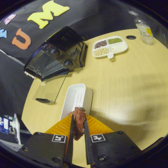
In terms of distance to the camera, which is greater: the round wooden table at pixel x=137, y=88 or the spot at x=79, y=69?
Options: the round wooden table at pixel x=137, y=88 | the spot at x=79, y=69
the spot at x=79, y=69
In terms of distance to the camera, which is greater: the black toaster oven at pixel x=58, y=54 or the orange ribbed plate at pixel x=61, y=127?
Options: the black toaster oven | the orange ribbed plate
the black toaster oven
In terms of distance to the camera, which is greater: the spot at x=28, y=44 or the spot at x=129, y=51?
Options: the spot at x=129, y=51 | the spot at x=28, y=44
the spot at x=28, y=44
In terms of distance to the camera, which is greater: the white tray at pixel x=76, y=98 or the spot at x=99, y=118?
Options: the spot at x=99, y=118 | the white tray at pixel x=76, y=98
the white tray at pixel x=76, y=98
In terms of distance to the camera, which is greater: the spot at x=71, y=123 or the spot at x=120, y=90?
Options: the spot at x=120, y=90 | the spot at x=71, y=123
the spot at x=120, y=90
How much distance separates the camera from the spot at x=89, y=50?
Options: 13 centimeters | 38 centimeters | 19 centimeters | 27 centimeters
38 centimeters
Please determine how far apart the white tray at pixel x=76, y=98 and the black toaster oven at pixel x=58, y=54 are.
Options: 51 centimeters | 11 centimeters | 18 centimeters | 30 centimeters
18 centimeters
